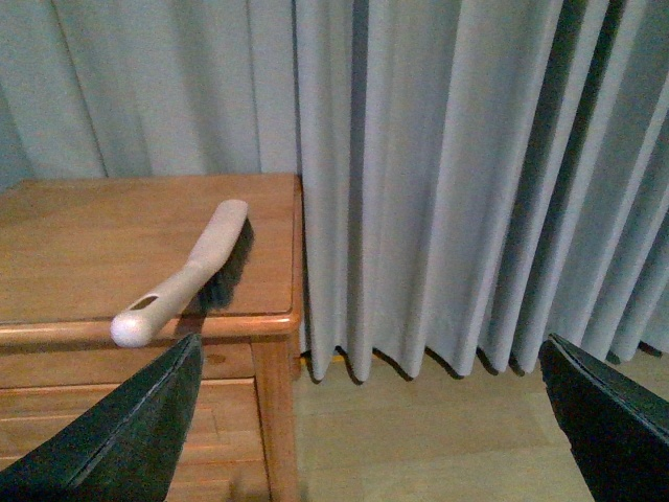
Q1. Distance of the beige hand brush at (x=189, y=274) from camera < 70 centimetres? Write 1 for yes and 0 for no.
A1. 1

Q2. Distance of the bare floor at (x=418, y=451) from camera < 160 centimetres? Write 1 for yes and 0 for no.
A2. 1

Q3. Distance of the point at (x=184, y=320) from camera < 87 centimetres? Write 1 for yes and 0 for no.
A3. 1

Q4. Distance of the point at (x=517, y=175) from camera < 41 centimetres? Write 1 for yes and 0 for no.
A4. 0

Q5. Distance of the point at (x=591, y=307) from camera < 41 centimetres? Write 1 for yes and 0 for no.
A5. 0

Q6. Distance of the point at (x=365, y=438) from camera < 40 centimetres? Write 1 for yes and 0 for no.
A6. 0

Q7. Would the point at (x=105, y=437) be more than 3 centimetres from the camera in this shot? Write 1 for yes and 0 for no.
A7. 1

